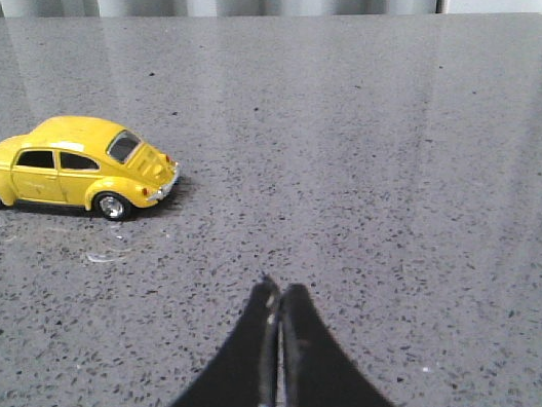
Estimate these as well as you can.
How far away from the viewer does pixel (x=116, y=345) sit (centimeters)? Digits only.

19.0

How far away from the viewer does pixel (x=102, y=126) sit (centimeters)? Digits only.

26.0

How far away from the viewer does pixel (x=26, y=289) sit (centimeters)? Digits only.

21.7

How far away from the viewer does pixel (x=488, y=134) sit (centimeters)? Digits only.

32.7

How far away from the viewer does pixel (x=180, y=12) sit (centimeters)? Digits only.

63.4

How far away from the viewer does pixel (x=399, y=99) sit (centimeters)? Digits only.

38.0

